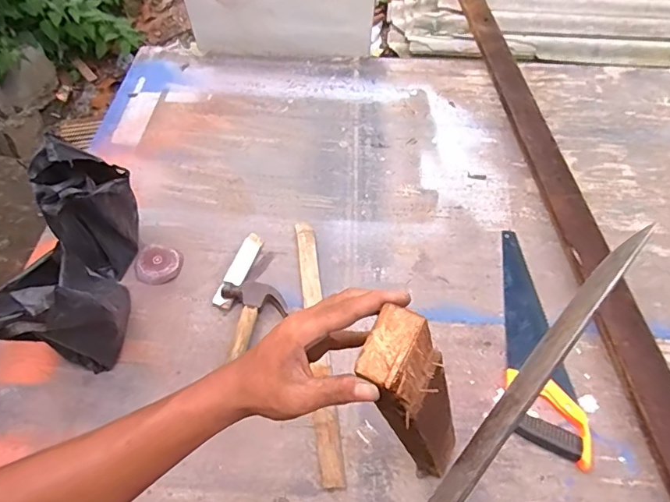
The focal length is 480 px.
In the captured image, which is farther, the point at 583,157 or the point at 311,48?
the point at 311,48

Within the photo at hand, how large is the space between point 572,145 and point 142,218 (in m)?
0.968

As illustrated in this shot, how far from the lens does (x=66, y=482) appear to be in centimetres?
34.3

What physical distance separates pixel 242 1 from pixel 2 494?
3.760 feet

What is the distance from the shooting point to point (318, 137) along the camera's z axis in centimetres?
112.0

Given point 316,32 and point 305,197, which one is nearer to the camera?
point 305,197

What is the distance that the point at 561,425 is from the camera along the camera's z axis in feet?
2.511

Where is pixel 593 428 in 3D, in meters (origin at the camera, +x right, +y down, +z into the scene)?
(0.390, 0.270, 0.768)

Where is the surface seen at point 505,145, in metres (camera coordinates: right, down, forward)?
(0.387, -0.242, 1.139)

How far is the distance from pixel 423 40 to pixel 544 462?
220.5 centimetres

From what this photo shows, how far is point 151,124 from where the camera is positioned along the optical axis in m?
1.125

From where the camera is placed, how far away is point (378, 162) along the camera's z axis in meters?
1.092

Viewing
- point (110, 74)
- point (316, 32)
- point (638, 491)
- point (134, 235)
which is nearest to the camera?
point (638, 491)

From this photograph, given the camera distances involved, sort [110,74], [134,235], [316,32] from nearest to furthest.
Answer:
[134,235]
[316,32]
[110,74]

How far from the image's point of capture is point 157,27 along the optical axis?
8.025 ft

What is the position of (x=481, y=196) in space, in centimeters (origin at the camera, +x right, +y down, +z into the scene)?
(30.7, -11.6, 104.7)

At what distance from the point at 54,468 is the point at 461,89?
1.193 m

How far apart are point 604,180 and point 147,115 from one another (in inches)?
41.36

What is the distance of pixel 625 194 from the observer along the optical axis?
41.91 inches

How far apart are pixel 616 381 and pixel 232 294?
64.4 cm

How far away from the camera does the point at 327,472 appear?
2.277ft

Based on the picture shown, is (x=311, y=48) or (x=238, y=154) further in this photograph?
(x=311, y=48)

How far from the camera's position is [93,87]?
2218mm
